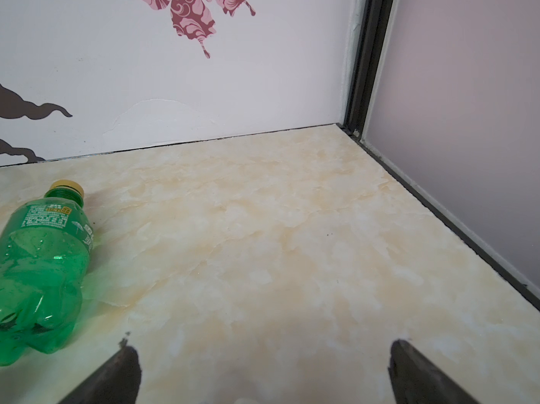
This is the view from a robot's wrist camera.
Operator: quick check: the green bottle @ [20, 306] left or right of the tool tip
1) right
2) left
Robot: 2) left
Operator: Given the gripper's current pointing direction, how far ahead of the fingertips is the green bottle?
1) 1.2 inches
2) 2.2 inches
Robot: 2) 2.2 inches
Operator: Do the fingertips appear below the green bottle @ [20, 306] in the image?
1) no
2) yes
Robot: 2) yes
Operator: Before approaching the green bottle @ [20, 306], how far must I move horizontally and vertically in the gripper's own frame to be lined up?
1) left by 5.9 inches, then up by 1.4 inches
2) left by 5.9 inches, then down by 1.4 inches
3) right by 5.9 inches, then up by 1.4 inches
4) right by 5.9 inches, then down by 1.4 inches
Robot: 2) left by 5.9 inches, then down by 1.4 inches
